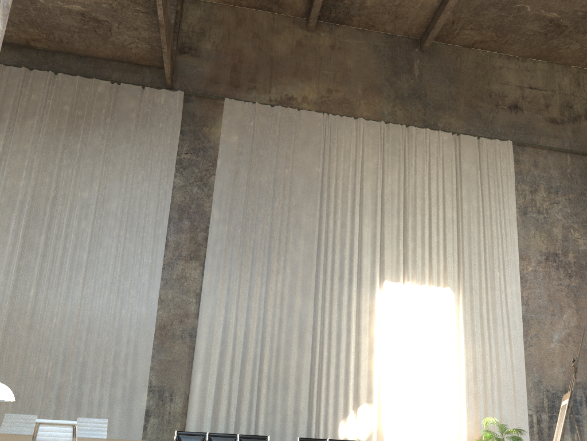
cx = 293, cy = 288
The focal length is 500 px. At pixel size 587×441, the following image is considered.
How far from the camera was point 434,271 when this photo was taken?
12.2 meters

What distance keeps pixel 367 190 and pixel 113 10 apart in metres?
6.86

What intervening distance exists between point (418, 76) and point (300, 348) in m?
8.16

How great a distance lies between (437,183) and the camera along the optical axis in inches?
503

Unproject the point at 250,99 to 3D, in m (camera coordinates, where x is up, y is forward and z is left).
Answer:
(4.75, 12.67, 1.07)

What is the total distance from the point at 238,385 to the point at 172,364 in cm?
147

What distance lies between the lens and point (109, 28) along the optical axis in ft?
37.0

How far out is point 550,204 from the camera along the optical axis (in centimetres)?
1342

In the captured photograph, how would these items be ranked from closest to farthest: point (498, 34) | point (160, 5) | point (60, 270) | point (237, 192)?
1. point (160, 5)
2. point (60, 270)
3. point (237, 192)
4. point (498, 34)

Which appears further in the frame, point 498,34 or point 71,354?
point 498,34

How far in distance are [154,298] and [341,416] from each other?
4.80 meters

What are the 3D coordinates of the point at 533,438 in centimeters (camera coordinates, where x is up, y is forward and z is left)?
(-351, 1179, -563)

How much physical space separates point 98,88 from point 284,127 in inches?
175

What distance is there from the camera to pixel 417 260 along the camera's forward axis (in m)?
12.2

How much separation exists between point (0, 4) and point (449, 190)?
36.6 ft

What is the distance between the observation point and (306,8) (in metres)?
13.2

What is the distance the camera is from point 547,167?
13.7 meters

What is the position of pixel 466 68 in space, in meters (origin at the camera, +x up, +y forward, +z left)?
(6.14, 14.03, -4.83)

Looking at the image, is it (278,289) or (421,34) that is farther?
(421,34)

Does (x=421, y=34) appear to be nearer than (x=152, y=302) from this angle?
No

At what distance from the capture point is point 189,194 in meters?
11.8

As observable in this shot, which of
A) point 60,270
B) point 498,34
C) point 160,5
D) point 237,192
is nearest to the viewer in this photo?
point 160,5

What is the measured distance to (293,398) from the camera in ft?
35.9
